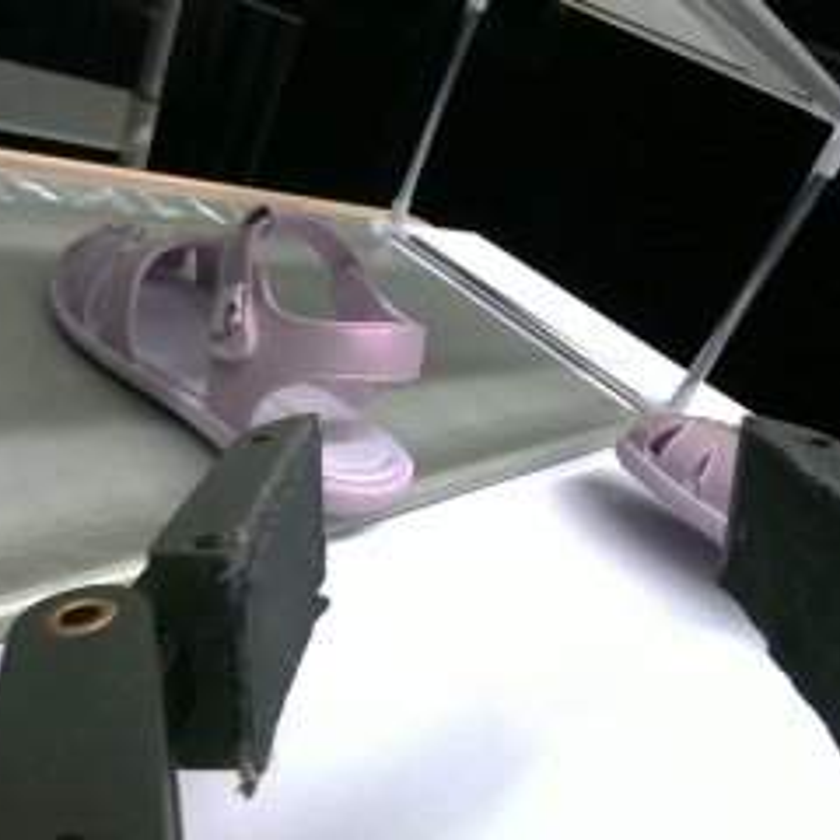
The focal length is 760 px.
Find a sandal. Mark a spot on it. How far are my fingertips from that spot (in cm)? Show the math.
Where the fingertips would meet: at (526, 471), depth ≈ 11.4 cm
Sandal: at (166, 306), depth ≈ 30.8 cm
Ahead = object depth − fingertip depth = 30.8 − 11.4 = 19.4 cm
Right of the fingertips ≈ -13.0 cm
Down from the fingertips ≈ -5.4 cm
Total distance = √(ahead² + right² + down²) = √(19.4² + (-13.0)² + (-5.4)²) = 24.0 cm
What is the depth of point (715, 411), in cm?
52.8
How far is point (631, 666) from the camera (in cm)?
25.6
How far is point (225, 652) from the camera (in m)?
0.072
